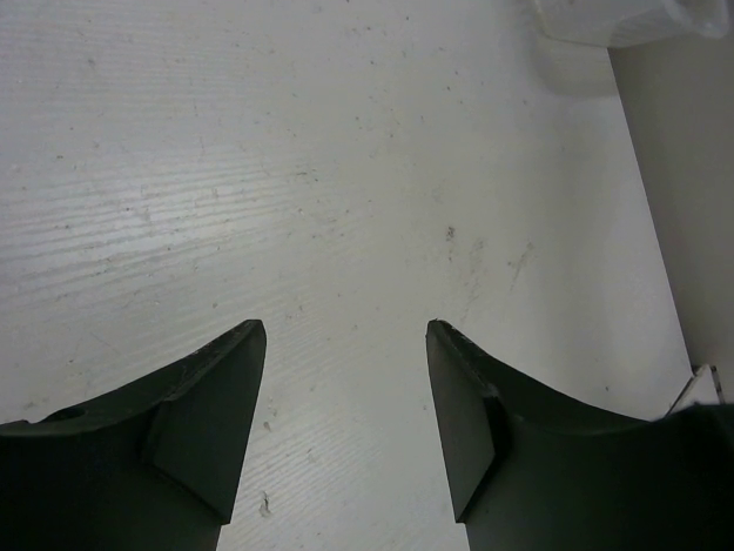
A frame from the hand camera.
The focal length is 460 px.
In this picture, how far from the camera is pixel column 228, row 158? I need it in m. Around 0.216 metres.
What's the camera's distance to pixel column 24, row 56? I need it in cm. Around 16.8 centimetres.
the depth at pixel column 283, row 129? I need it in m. Around 0.238 metres.
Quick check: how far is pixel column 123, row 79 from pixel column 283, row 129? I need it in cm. Around 7.7 centimetres.
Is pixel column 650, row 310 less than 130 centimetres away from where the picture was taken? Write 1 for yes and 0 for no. 1
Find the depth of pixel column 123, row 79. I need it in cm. Around 19.0 centimetres.
